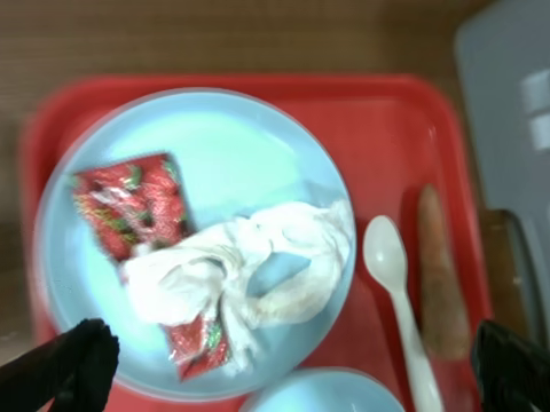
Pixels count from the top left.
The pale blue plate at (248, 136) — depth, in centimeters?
Approximately 26.1 cm

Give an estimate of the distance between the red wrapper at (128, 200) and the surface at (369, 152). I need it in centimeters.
Approximately 17.9 cm

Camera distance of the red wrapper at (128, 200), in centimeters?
Approximately 23.4 cm

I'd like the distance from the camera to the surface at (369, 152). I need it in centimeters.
Approximately 29.1 cm

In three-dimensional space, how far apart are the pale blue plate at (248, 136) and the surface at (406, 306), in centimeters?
Approximately 16.8 cm

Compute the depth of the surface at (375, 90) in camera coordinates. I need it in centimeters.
Approximately 29.3 cm

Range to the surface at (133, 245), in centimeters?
Approximately 22.9 cm

